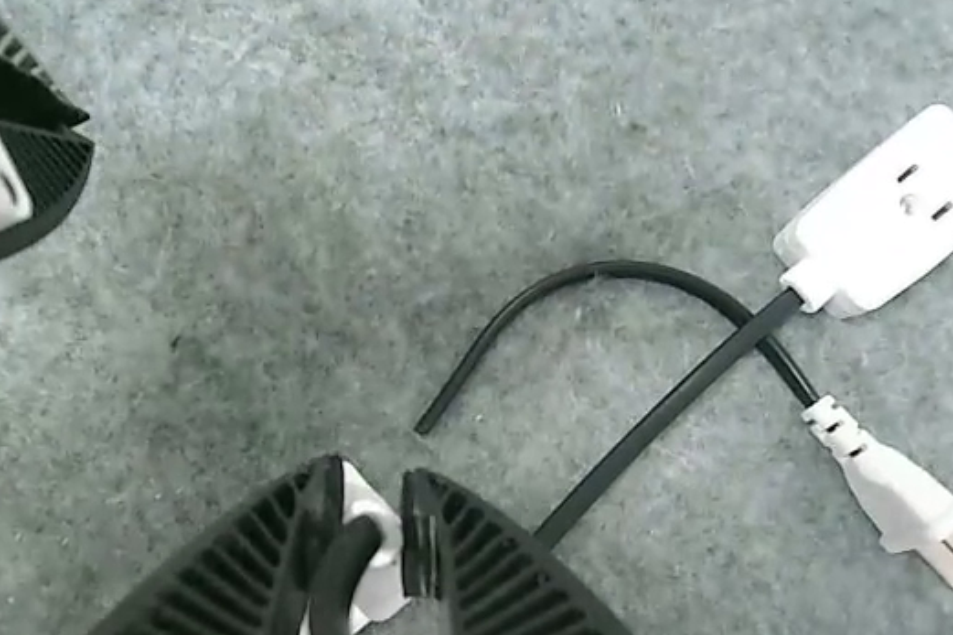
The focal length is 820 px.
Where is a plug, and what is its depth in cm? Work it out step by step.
Position in the image: (884, 226)
Edge pixels: (849, 172), (929, 269)
Size in the image = sqrt((929 - 849)**2 + (269 - 172)**2) = 126 px
Physical size ~ 2.9 cm
Distance = focal length * physical size / size in the image = 820 * 2.9 / 126 = 18.9 cm
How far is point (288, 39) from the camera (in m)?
0.208
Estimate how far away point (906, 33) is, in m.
0.235
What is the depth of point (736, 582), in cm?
19.2
